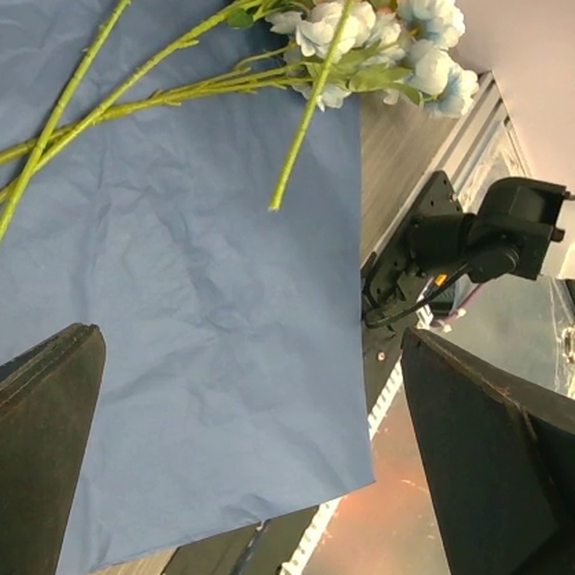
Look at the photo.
Question: Robot, is the stem near 321,84 under 13 cm from your finger tips? (Y/N)
Answer: N.

